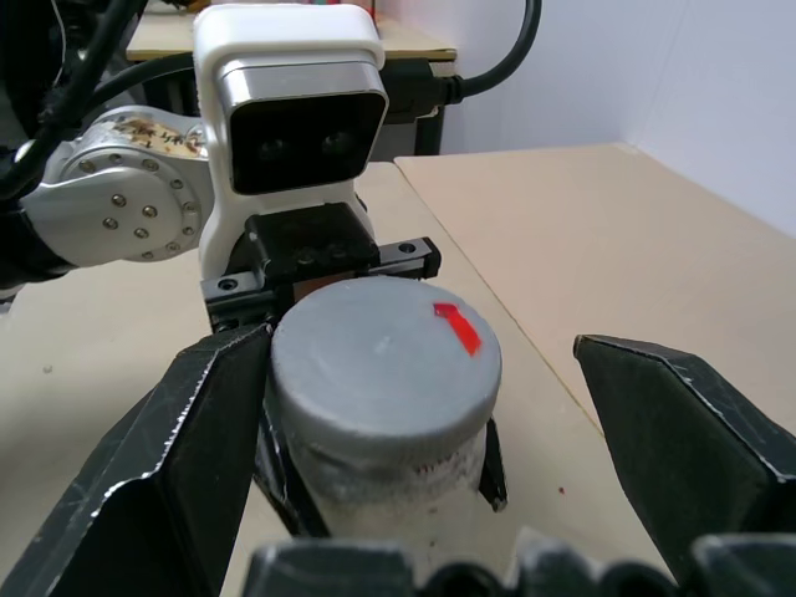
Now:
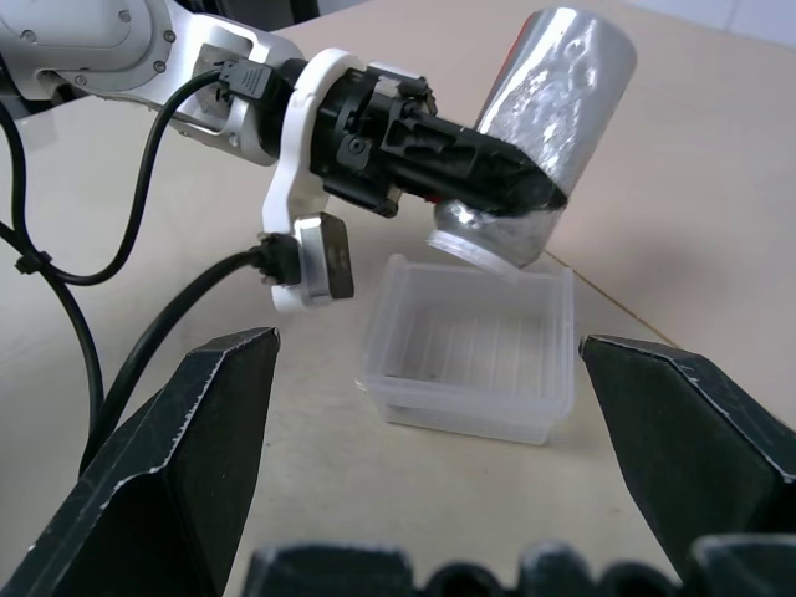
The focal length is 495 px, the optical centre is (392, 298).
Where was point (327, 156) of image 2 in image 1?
moved
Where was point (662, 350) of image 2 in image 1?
on the gripper
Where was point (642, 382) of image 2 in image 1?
on the gripper
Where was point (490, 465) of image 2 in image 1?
out of view
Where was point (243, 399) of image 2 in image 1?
on the gripper
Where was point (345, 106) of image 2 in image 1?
moved
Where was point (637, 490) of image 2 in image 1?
on the gripper
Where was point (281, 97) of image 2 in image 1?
moved
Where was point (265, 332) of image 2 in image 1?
on the gripper
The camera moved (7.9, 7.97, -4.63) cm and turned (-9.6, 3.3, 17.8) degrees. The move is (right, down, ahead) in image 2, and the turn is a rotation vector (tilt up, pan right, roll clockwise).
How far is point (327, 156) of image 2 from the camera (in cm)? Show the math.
Match in image 1: it moved, so can't triangulate
Depth by eye ≈ 20.1 cm
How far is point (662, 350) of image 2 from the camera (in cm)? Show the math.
Match in image 1: it moves with the camera, so can't triangulate
Depth by eye ≈ 8.0 cm
